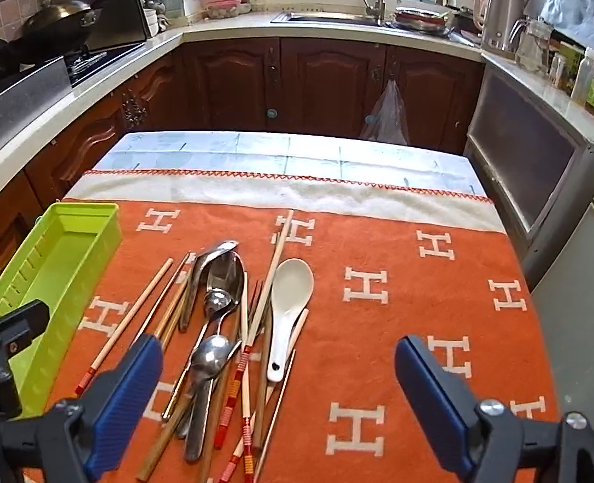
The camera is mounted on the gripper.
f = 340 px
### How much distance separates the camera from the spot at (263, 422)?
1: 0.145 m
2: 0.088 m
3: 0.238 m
3

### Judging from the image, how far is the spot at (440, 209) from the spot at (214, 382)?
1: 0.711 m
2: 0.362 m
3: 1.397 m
2

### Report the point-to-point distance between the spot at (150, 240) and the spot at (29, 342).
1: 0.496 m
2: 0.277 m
2

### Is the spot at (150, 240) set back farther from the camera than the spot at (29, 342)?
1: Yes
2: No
1

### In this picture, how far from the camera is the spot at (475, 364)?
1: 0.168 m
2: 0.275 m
2

